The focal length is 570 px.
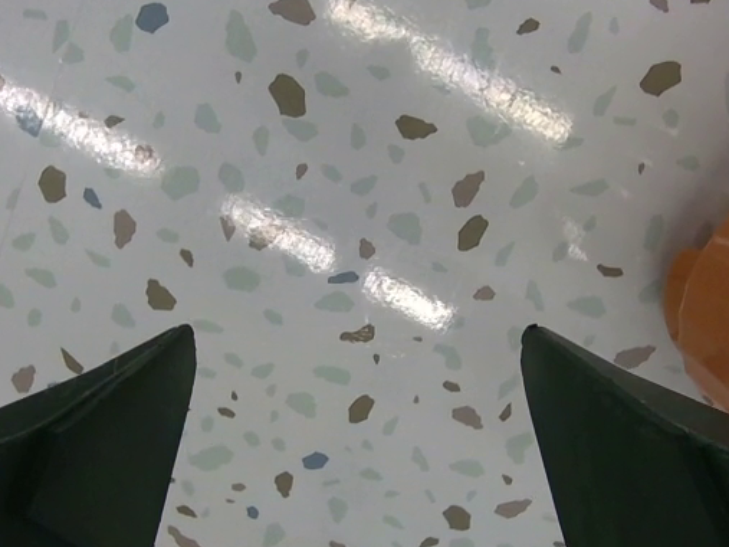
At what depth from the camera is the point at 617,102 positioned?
26.5 centimetres

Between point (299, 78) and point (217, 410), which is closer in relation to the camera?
point (299, 78)

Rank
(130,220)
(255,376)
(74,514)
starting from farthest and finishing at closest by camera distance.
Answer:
(255,376)
(130,220)
(74,514)

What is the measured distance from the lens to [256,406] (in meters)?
0.33

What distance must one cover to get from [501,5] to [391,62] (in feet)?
0.18

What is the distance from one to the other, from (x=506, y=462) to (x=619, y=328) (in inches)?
4.04

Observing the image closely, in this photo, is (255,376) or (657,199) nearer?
(657,199)

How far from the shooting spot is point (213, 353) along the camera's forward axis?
316 mm

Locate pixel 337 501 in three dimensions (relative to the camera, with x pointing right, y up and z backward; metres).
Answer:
(-0.017, -0.140, -0.349)

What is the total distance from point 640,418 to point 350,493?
0.29 metres

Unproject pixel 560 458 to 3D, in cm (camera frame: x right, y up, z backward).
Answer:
(4.2, -4.0, -12.3)

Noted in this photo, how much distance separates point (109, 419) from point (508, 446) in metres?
0.28

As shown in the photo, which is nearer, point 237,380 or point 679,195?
point 679,195

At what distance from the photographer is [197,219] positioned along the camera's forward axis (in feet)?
0.95

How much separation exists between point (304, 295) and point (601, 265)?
0.513ft

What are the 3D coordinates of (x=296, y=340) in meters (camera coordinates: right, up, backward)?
(-0.037, -0.037, -0.312)

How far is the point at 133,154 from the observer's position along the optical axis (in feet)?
0.92

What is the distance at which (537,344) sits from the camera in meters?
0.14

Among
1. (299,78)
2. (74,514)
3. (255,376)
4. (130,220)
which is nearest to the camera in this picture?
(74,514)

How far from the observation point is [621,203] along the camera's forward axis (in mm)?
281

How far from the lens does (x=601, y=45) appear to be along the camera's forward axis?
0.26m

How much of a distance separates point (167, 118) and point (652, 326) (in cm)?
27.3

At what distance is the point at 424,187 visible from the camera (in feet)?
0.92
